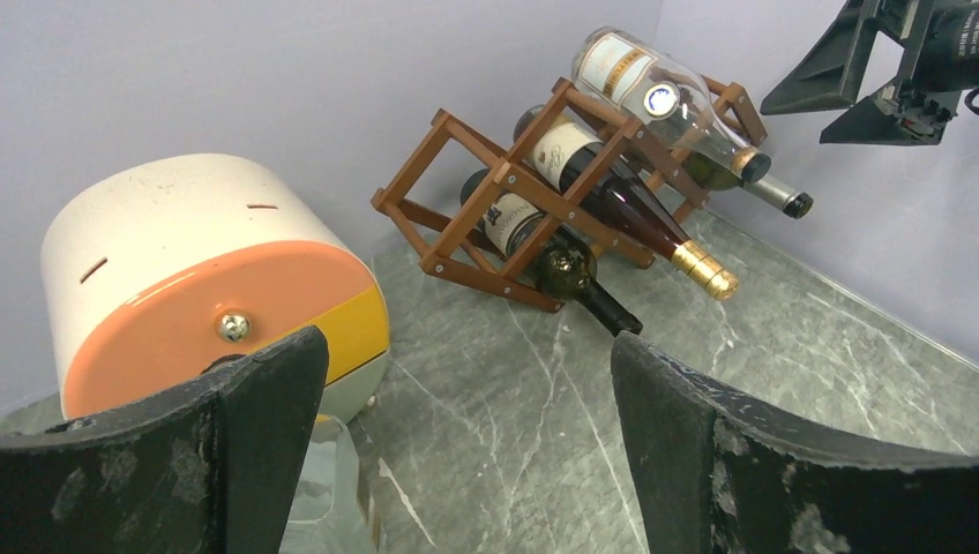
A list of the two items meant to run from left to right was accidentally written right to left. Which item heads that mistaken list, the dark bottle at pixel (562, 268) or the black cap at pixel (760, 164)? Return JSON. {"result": "the black cap"}
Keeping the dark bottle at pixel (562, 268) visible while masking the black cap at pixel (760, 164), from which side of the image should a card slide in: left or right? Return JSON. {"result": "right"}
